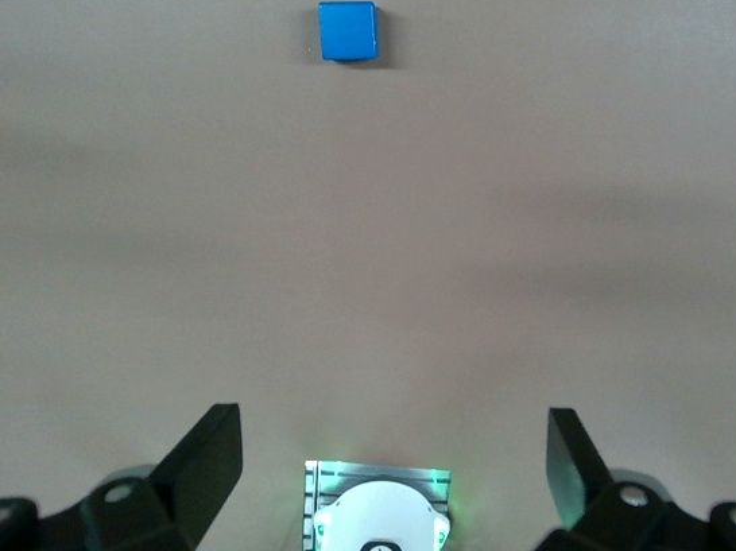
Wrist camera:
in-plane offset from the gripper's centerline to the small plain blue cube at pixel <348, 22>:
left: 6.3 cm, up: 20.8 cm
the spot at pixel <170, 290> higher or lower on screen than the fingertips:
higher
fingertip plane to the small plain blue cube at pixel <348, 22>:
32.4 cm
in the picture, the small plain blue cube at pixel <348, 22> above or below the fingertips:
above
